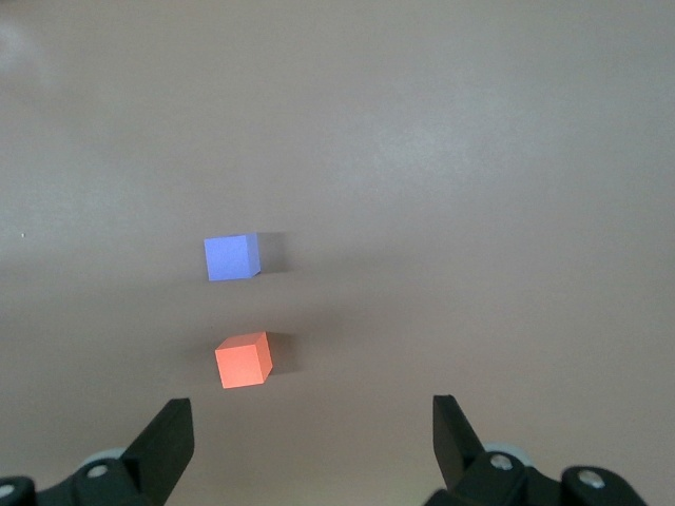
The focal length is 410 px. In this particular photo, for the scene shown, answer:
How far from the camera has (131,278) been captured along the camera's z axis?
0.646 meters

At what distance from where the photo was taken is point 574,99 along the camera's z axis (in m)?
0.566

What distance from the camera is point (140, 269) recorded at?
2.111 feet

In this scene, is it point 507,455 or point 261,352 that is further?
point 261,352

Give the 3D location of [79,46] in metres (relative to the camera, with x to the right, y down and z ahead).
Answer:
(-0.388, -0.310, 0.602)

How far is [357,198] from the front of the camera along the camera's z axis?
1.988ft

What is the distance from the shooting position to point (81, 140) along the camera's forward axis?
62.1 centimetres

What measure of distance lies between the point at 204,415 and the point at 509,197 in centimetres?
59.2

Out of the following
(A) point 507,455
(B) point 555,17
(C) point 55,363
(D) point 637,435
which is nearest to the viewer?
(A) point 507,455

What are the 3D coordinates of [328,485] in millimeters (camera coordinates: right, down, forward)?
(-19, 384, 674)

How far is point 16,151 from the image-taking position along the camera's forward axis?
2.066 feet

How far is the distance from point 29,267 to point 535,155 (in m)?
0.803

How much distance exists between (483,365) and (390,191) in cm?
30.3

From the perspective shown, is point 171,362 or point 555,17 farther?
point 171,362

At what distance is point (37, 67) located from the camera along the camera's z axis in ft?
2.002

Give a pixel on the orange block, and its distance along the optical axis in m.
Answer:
[244, 361], 0.588 m

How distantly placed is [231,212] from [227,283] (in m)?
0.110

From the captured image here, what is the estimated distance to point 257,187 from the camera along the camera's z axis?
61.3cm
